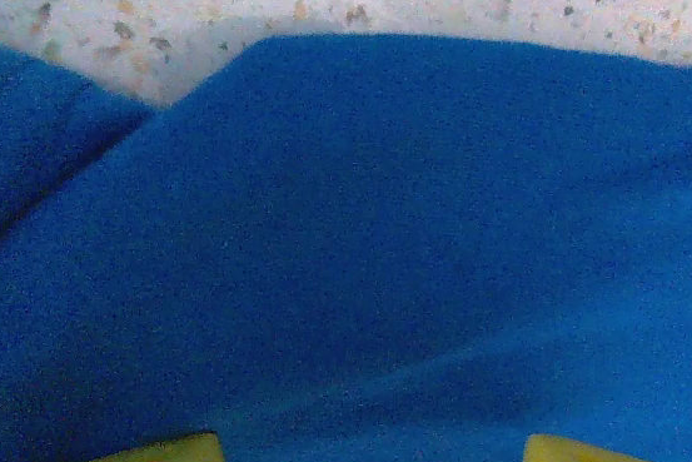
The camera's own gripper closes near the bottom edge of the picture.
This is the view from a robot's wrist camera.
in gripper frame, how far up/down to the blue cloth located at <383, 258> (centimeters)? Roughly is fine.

Shift 4 cm up.

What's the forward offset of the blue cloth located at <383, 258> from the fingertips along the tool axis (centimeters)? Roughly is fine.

Looks like 1 cm.

